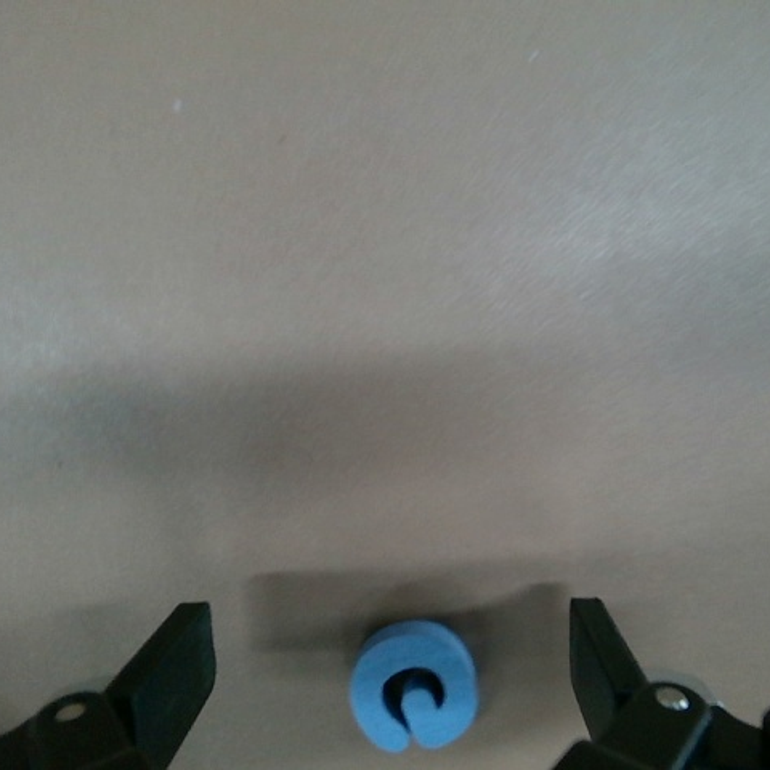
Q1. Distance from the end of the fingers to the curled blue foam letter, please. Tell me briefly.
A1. Roughly 2 cm.

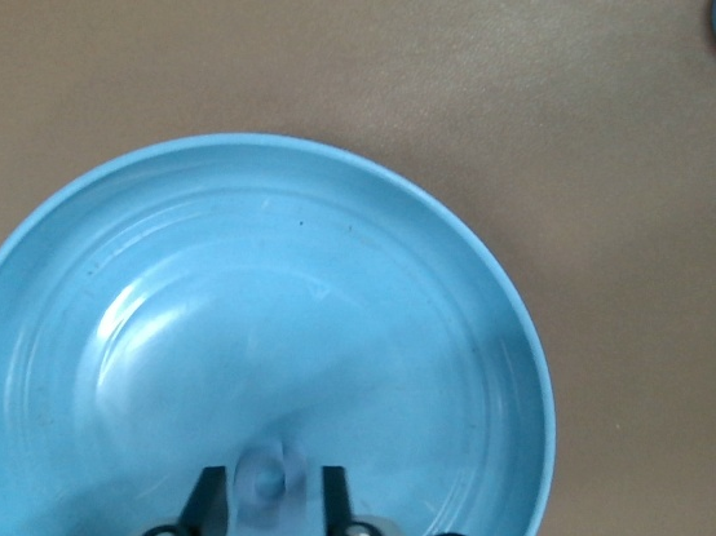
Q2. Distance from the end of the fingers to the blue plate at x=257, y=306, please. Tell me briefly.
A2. Roughly 6 cm.

